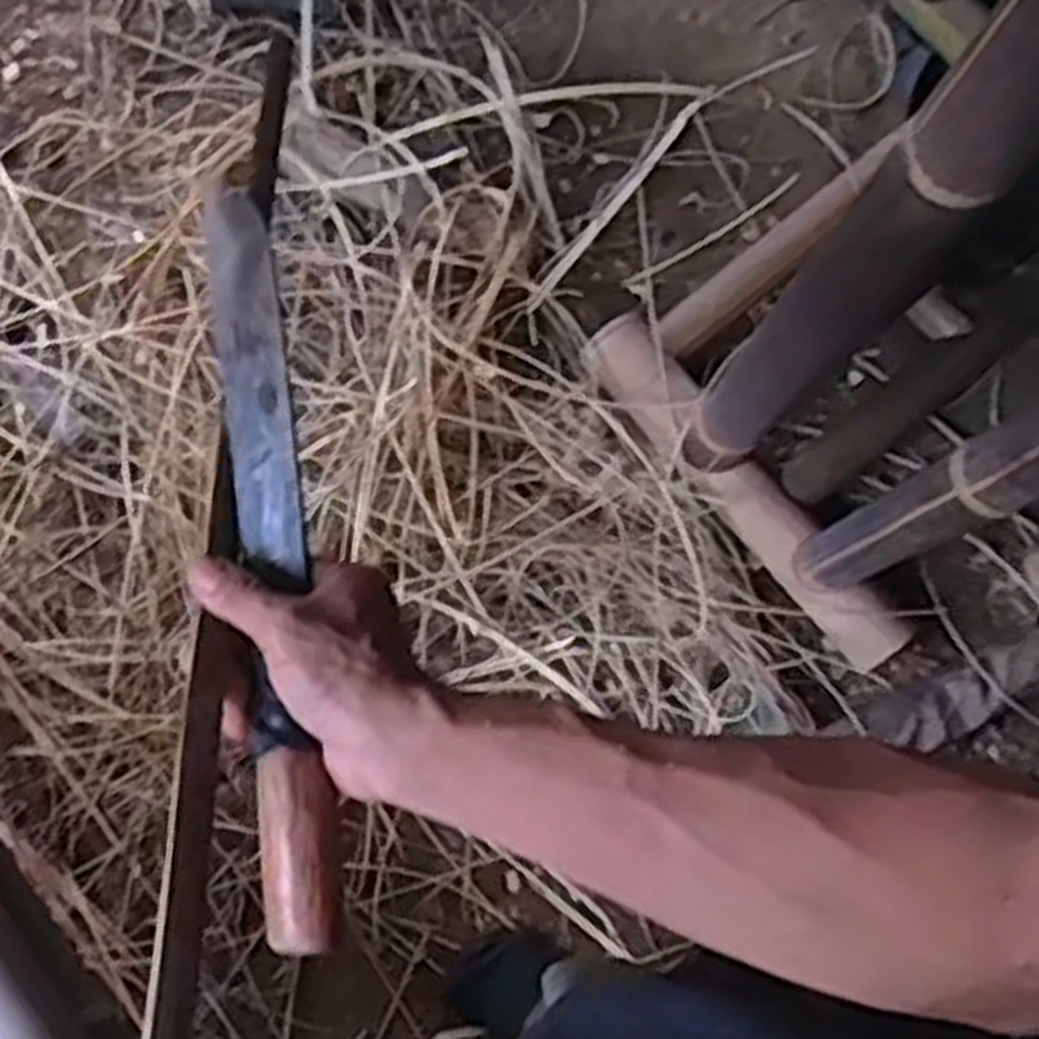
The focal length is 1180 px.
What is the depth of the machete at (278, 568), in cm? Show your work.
Edges: (239, 188), (308, 957)
True size ≈ 34.1 cm
Apparent size = √((308 − 239)² + (957 − 188)²) = 772 px
Distance from the camera = focal length × true size ÷ apparent size = 1180 × 34.1 ÷ 772 = 52.1 cm
